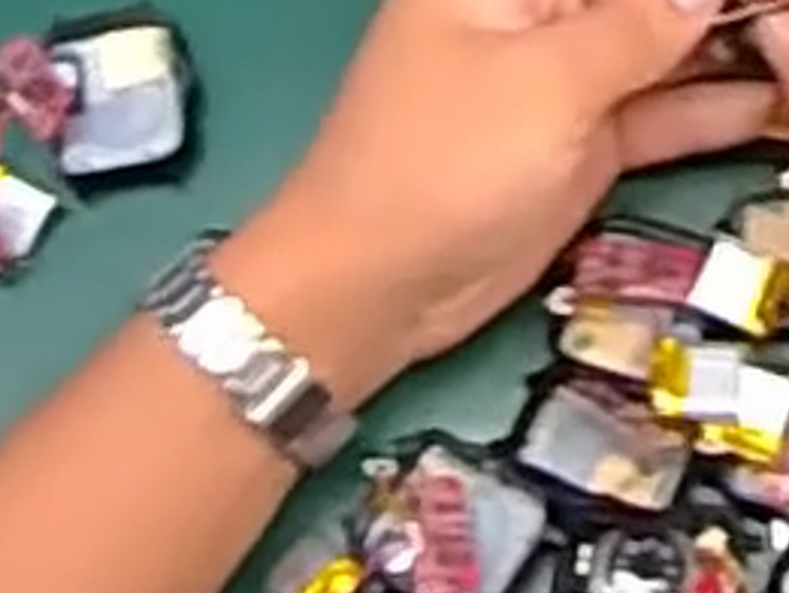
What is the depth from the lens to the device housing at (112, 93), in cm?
51.6
